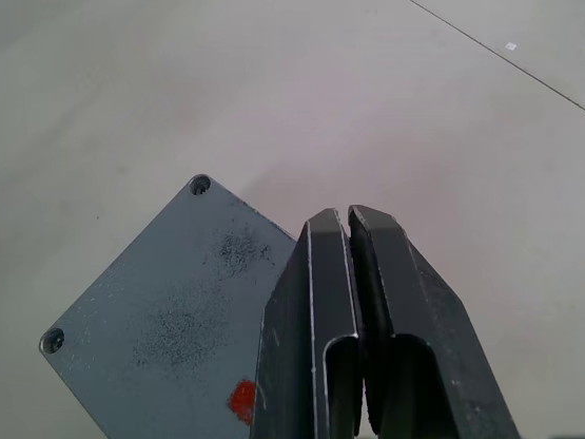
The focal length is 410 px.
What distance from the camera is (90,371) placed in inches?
4.85

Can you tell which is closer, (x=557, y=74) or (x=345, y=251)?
(x=345, y=251)

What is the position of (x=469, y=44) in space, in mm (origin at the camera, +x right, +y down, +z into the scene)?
(107, -105, 239)

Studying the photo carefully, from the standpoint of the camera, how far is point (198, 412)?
113 millimetres

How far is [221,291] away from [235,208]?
0.092 ft

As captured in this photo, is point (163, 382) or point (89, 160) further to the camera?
point (89, 160)

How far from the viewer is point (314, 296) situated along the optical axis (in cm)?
6.3

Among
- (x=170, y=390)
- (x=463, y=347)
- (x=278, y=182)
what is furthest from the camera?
(x=278, y=182)

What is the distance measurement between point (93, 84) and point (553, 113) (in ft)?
0.934

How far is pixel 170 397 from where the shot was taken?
11.6 centimetres

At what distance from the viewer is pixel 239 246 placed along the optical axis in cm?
13.1

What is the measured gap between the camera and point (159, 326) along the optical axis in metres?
0.125

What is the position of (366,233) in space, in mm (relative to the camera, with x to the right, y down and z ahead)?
(13, 3, 75)

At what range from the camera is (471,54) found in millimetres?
235

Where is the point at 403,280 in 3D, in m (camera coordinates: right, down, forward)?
(0.018, 0.010, 0.065)

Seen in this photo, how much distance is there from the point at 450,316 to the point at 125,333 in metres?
0.100

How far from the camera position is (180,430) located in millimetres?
112

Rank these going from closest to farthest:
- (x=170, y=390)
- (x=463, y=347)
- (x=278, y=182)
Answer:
1. (x=463, y=347)
2. (x=170, y=390)
3. (x=278, y=182)

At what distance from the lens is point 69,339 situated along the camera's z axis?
0.423 feet

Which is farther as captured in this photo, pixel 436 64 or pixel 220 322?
pixel 436 64

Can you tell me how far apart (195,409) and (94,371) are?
3.4 centimetres

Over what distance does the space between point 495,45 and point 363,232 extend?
22.0 cm
